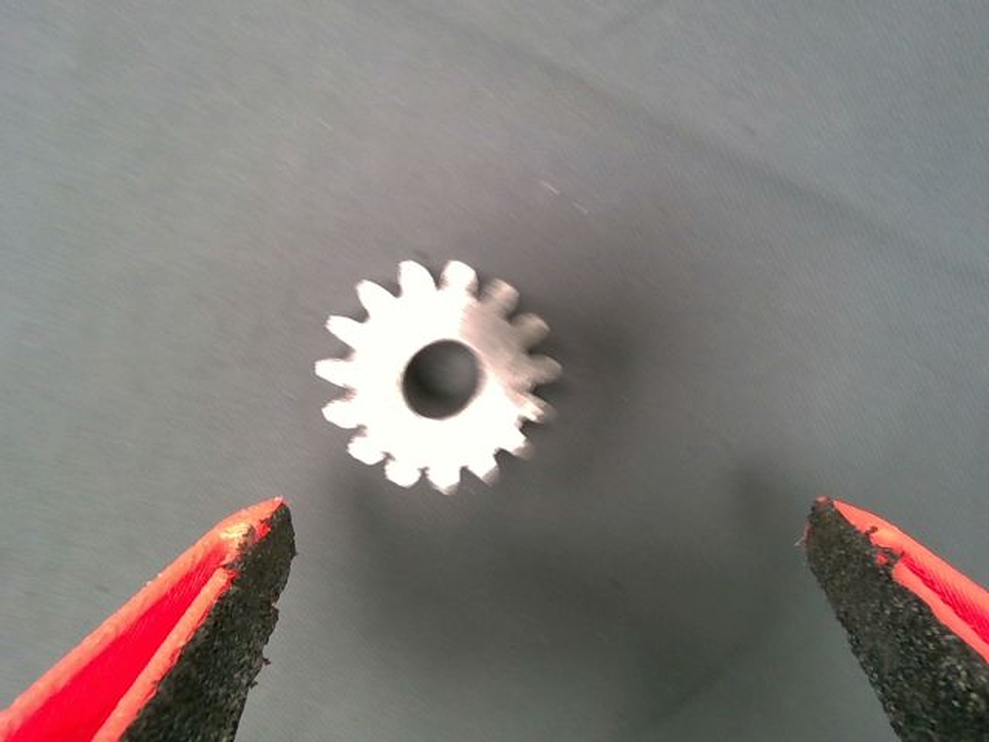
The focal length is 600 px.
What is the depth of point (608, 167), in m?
0.126
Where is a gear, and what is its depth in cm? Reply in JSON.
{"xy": [427, 316], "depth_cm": 10.5}
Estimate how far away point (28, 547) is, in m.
0.130
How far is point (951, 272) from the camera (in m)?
0.136
